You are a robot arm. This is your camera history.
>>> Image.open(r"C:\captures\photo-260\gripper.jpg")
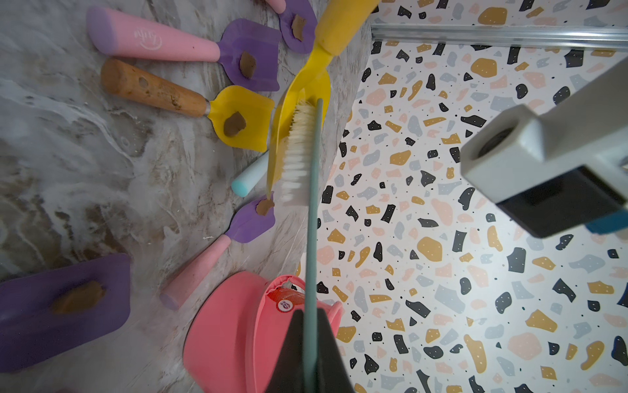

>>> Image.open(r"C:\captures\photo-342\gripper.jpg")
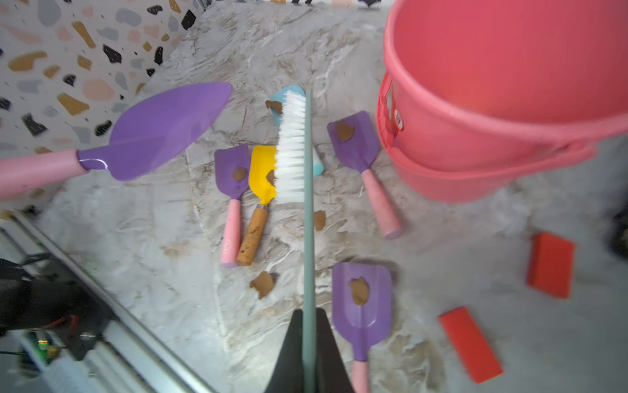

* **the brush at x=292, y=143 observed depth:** 12.1 centimetres
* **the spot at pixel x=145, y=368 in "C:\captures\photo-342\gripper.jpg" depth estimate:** 30.9 centimetres
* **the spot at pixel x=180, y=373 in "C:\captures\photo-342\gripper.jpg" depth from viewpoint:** 29.7 centimetres
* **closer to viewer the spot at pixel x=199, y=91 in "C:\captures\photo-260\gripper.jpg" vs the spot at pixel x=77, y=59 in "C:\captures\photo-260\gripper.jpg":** The spot at pixel x=77, y=59 in "C:\captures\photo-260\gripper.jpg"
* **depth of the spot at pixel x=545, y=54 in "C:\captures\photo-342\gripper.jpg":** 23.8 centimetres
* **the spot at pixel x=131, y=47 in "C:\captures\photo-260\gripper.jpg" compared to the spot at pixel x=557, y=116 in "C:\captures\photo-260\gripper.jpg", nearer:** The spot at pixel x=557, y=116 in "C:\captures\photo-260\gripper.jpg"
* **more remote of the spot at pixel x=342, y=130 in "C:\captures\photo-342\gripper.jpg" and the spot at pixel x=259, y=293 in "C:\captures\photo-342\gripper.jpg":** The spot at pixel x=342, y=130 in "C:\captures\photo-342\gripper.jpg"
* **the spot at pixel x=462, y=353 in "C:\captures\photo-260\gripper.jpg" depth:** 53.6 centimetres
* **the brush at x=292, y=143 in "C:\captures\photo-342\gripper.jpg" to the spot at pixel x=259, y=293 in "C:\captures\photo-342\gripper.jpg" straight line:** 24.9 centimetres
